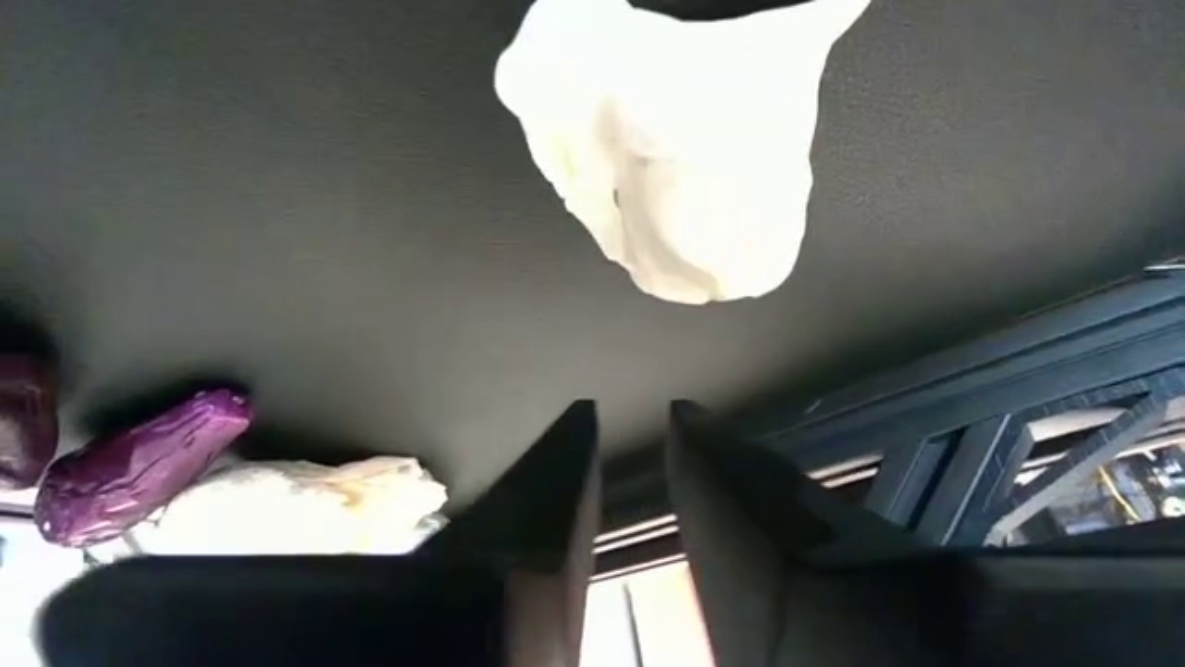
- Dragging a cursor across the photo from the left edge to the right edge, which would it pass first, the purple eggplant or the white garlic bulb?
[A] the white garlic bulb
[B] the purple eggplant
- B
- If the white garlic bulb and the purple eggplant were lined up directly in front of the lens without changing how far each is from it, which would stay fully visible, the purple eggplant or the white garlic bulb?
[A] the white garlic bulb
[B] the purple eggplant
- A
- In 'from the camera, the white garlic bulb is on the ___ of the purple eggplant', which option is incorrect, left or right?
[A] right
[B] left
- B
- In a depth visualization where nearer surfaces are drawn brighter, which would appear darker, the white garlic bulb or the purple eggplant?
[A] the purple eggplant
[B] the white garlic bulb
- A
